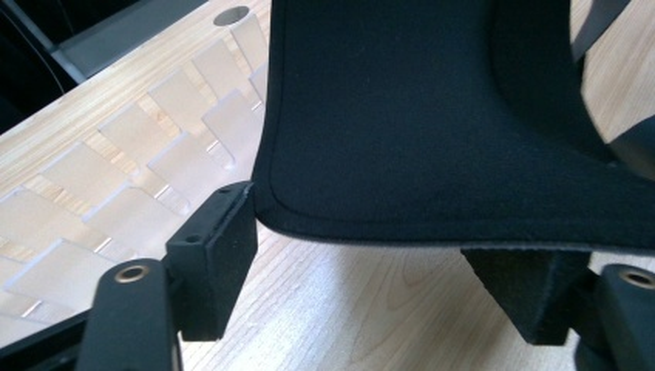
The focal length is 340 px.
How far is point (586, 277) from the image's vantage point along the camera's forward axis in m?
0.08

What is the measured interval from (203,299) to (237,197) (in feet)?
0.12

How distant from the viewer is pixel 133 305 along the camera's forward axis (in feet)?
0.21

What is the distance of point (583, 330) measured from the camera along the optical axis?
0.08 m

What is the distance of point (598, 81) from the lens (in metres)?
0.25

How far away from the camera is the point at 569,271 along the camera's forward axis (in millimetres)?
77

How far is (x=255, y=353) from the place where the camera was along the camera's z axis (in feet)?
0.62

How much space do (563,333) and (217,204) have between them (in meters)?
0.10

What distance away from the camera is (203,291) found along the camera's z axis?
0.08 m

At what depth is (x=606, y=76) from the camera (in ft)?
0.83

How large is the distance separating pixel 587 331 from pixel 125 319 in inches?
3.83

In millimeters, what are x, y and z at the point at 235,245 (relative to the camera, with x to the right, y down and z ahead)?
(-26, 17, 94)

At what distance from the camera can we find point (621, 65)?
25.3 cm

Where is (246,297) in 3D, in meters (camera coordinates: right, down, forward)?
(-0.053, 0.073, 0.220)

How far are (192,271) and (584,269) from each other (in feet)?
0.30

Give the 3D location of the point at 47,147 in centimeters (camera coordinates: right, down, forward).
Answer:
(-28.0, -3.8, 33.2)
